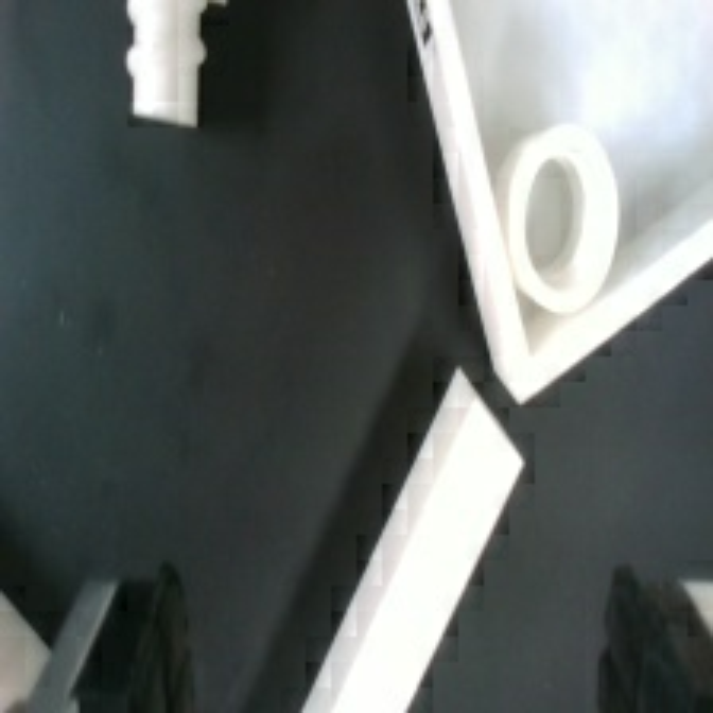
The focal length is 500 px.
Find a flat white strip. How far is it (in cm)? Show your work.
Pixel: (447, 526)
Endpoints: (381, 541), (465, 579)
Apparent span = √((465 − 381)² + (579 − 541)²) = 92 px
Real span ≈ 3.4 cm
Distance from the camera = focal length × real span ÷ apparent span = 500 × 3.4 ÷ 92 = 18.5 cm
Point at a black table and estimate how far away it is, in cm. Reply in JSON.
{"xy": [224, 383], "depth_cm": 19.1}
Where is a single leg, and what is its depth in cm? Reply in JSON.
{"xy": [167, 58], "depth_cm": 16.1}
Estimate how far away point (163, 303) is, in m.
0.187
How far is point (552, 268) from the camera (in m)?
0.178
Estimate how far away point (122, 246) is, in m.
0.185
